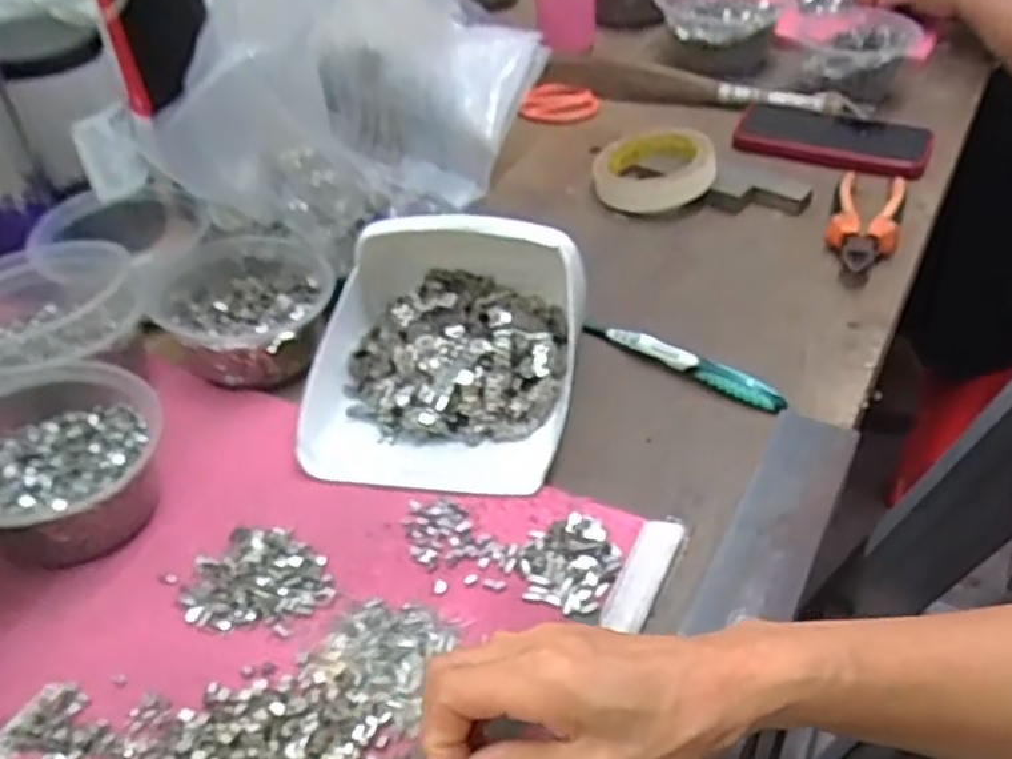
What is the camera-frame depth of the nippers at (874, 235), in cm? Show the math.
Opposite edges: (851, 172), (851, 281)
Real size across the line of sight ≈ 8.4 cm
Size in pixels = 281 - 172 = 109 px
Focal length ≈ 920 px
Depth = focal length × real size / size in pixels = 920 × 8.4 / 109 = 70.9 cm
